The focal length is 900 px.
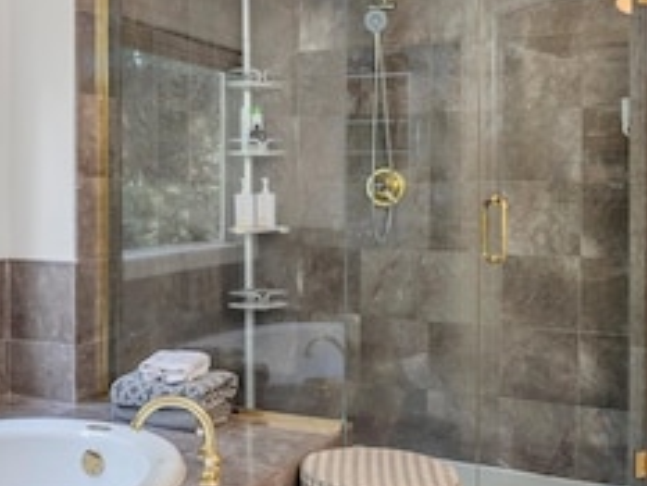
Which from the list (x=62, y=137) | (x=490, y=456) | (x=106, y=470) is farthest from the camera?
(x=490, y=456)

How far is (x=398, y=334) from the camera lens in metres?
3.62

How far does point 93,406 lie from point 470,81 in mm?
1868

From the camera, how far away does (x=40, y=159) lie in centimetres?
298

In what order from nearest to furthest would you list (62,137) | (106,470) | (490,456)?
(106,470), (62,137), (490,456)

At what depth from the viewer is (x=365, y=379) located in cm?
345

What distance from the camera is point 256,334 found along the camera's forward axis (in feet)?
11.0

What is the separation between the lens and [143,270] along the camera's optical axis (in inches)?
127

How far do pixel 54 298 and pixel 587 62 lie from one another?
7.11 feet

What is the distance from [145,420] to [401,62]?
66.8 inches

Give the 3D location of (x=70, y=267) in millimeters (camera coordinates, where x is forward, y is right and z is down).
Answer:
(2965, -861, 86)

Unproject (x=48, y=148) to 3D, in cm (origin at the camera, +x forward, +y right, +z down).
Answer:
(297, -94, -32)

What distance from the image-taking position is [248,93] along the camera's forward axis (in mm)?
3413

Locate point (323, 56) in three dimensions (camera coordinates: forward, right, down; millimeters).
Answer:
(3361, -15, -689)

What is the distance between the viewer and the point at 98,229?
305 centimetres

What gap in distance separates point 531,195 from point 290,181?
952 mm

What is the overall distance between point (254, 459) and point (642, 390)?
164 cm

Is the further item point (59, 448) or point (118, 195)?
point (118, 195)

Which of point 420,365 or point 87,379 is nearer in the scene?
point 87,379

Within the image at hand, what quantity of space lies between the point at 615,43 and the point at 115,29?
1828 mm

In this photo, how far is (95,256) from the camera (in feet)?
9.97

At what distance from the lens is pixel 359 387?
3396mm
